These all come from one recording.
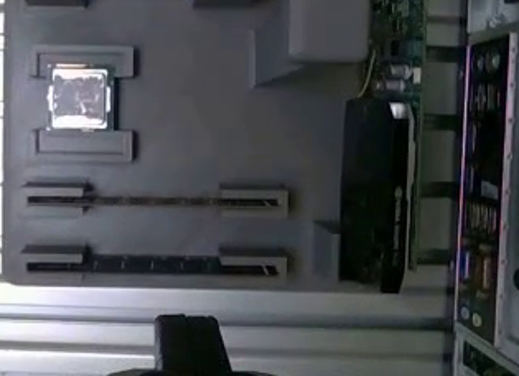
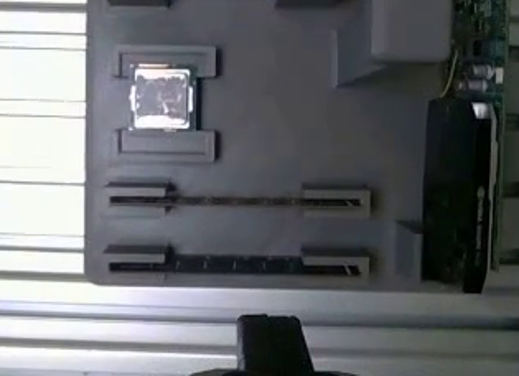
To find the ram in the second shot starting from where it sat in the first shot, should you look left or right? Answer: right
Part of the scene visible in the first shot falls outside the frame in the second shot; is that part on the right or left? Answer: right
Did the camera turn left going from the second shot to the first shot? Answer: no
